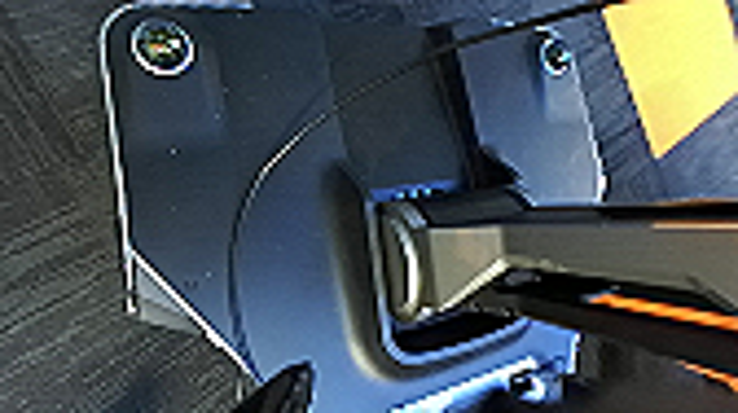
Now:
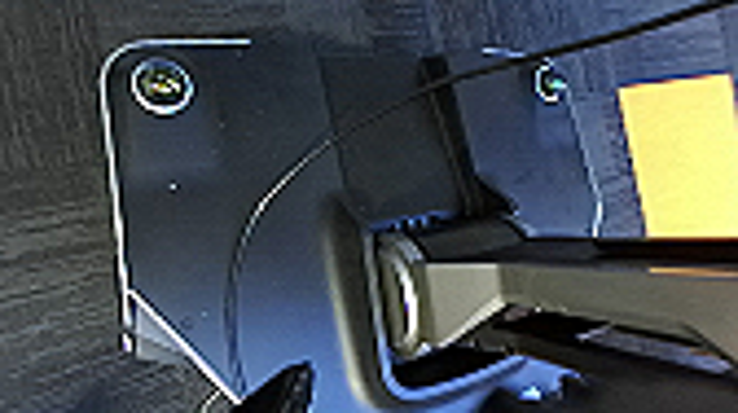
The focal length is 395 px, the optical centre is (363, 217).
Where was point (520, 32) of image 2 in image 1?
out of view
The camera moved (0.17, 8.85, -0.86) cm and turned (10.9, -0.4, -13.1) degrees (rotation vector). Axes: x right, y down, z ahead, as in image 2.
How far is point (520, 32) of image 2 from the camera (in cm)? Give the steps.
In image 1: out of view, so can't triangulate
Estimated depth: about 100.2 cm
